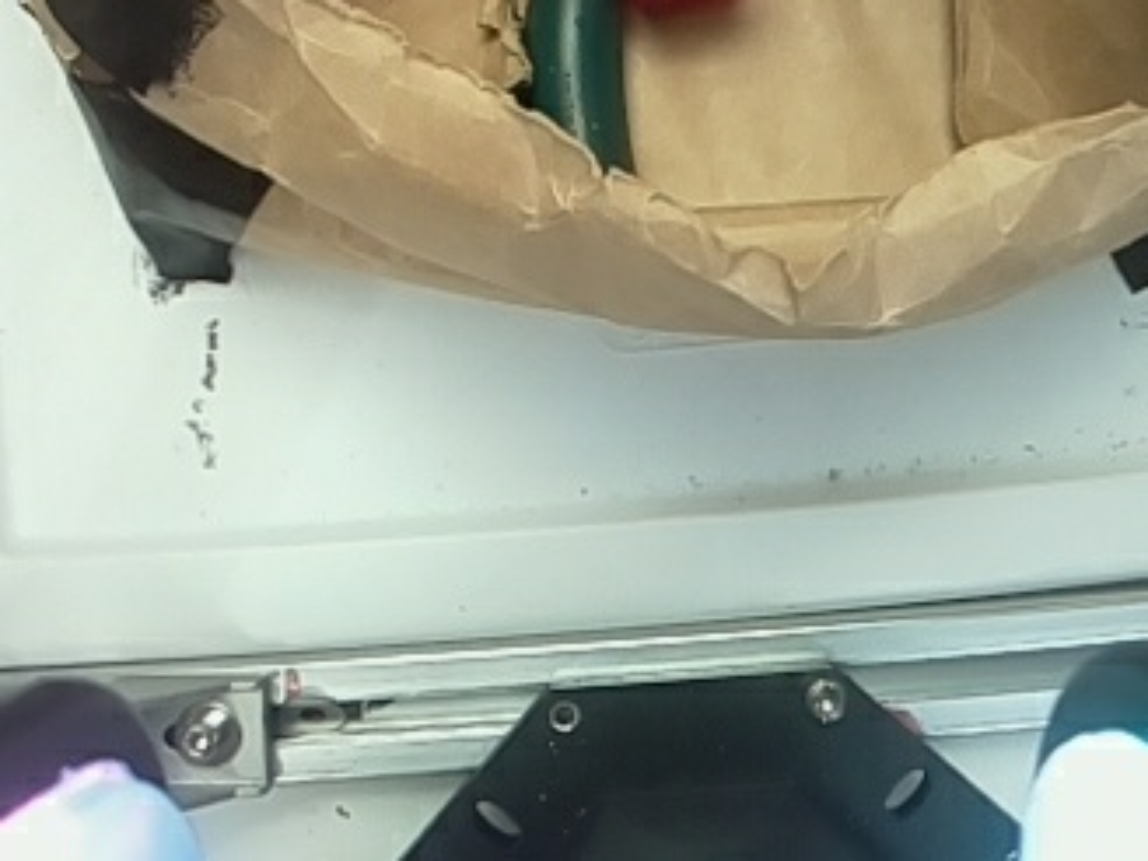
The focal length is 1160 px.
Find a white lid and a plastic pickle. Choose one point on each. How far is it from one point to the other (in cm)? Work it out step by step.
White lid: pixel (687, 453), depth ≈ 26.5 cm
Plastic pickle: pixel (582, 61), depth ≈ 25.1 cm
Offset in the image plane ≈ 9.0 cm
Depth offset = 26.5 − 25.1 = 1.4 cm
Straight-line distance = √(offset in the image plane² + depth offset²) = √(9.0² + 1.4²) = 9.1 cm
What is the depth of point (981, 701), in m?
0.261
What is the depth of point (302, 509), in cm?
26.8
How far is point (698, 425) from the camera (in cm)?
26.6
